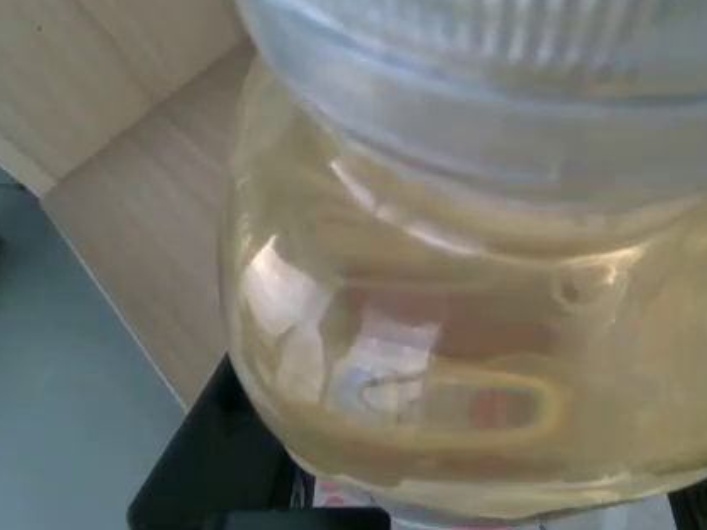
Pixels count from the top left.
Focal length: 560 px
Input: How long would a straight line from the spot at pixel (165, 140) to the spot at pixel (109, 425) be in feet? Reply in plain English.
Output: The distance separating the spot at pixel (165, 140) and the spot at pixel (109, 425) is roughly 3 feet.
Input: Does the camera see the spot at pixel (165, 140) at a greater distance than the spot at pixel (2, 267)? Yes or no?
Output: No.
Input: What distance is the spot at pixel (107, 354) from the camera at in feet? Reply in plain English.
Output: The estimated depth of the spot at pixel (107, 354) from the camera is 5 feet.
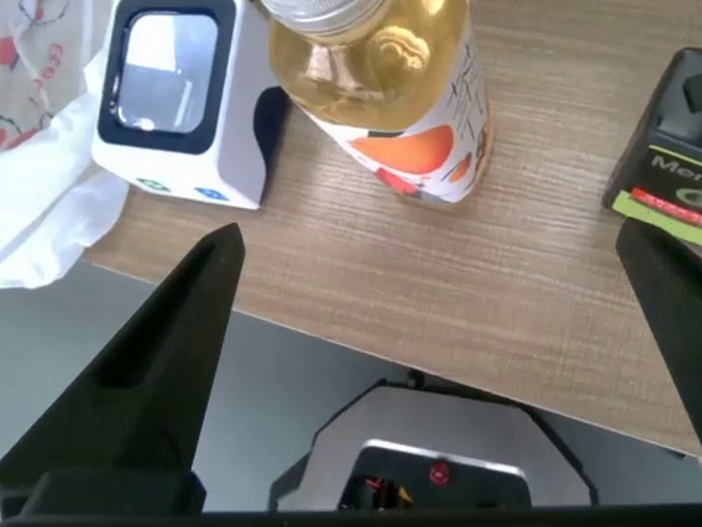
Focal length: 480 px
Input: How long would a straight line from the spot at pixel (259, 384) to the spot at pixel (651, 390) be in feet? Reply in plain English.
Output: The distance separating the spot at pixel (259, 384) and the spot at pixel (651, 390) is roughly 3 feet.
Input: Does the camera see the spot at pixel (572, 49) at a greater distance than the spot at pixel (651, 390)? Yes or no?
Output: Yes.
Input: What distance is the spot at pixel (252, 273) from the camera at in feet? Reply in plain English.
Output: The estimated depth of the spot at pixel (252, 273) from the camera is 1 foot.
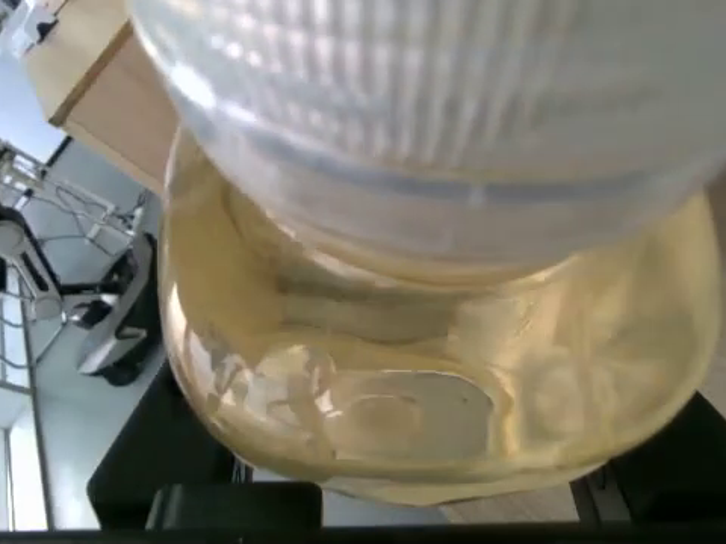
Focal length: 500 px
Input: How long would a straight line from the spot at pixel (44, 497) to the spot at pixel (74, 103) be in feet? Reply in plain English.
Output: The distance separating the spot at pixel (44, 497) and the spot at pixel (74, 103) is roughly 6 feet.
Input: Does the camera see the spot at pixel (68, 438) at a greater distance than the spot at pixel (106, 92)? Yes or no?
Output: Yes.
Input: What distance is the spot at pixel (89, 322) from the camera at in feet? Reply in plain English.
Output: The estimated depth of the spot at pixel (89, 322) from the camera is 7 feet.
